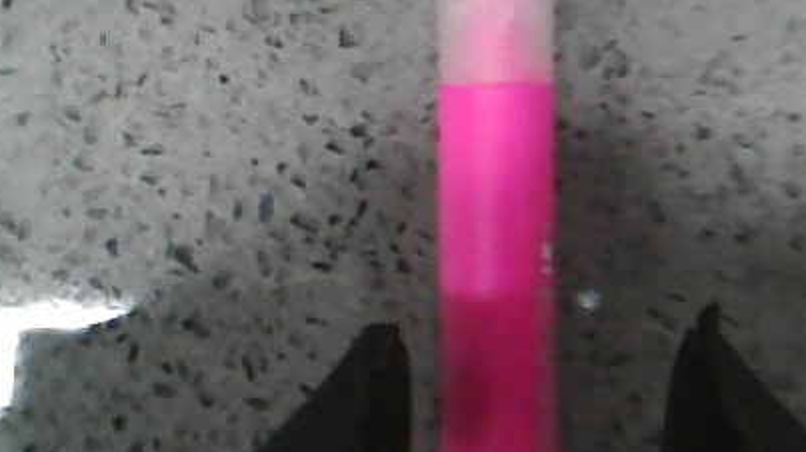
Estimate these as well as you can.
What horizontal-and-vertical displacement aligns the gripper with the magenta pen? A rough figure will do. 6 millimeters to the left and 13 millimeters up, roughly.
